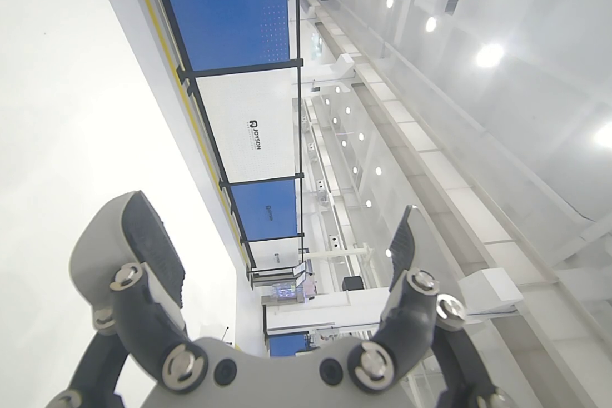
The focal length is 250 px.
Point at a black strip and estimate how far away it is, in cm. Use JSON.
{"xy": [290, 64], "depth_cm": 219.7}
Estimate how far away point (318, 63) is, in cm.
658.7
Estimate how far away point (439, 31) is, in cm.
394.2
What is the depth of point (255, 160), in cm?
289.7
